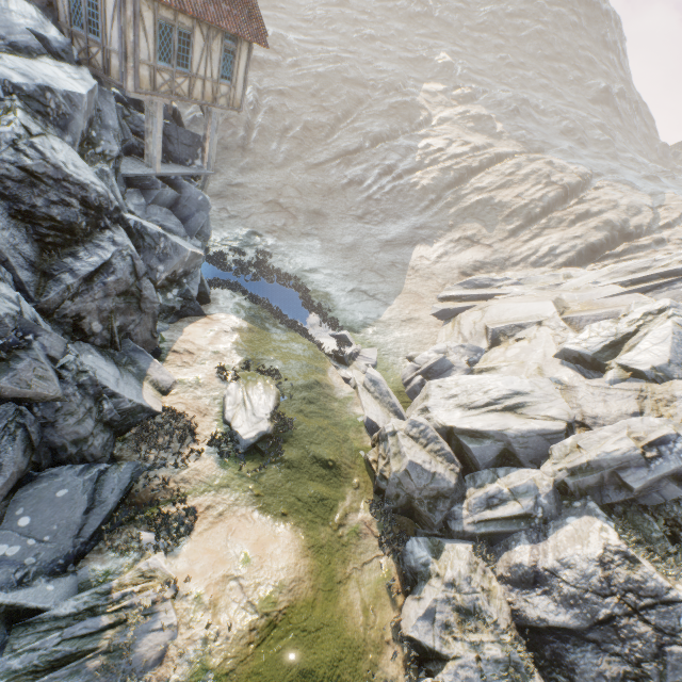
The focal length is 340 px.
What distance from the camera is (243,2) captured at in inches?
601

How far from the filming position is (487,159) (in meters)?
40.9

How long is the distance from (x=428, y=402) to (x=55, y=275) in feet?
46.8

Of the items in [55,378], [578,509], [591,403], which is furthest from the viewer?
[591,403]

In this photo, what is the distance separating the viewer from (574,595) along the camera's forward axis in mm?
9414

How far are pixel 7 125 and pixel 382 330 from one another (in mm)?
19435

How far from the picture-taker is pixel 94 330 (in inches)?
394

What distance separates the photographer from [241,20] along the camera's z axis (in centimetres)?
1505

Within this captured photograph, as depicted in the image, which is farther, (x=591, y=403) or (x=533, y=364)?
(x=533, y=364)

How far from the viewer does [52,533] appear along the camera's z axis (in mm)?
7434

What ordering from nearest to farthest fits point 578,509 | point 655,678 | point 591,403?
point 655,678 → point 578,509 → point 591,403

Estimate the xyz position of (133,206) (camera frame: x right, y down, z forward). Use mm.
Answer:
(-9302, -6050, 15305)

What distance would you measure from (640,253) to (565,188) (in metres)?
12.0

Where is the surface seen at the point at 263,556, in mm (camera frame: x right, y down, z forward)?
(-2129, 5947, 9398)

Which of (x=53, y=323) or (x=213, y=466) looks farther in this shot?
(x=213, y=466)

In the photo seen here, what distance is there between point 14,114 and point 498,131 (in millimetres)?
54480

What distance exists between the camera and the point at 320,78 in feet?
147

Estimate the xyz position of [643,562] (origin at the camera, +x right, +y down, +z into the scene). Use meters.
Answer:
(8.09, 5.92, 9.13)

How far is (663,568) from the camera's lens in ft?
28.9

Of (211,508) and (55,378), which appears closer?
(55,378)

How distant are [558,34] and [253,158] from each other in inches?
3384

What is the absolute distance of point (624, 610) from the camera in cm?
884

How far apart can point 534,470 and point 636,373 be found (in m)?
6.58
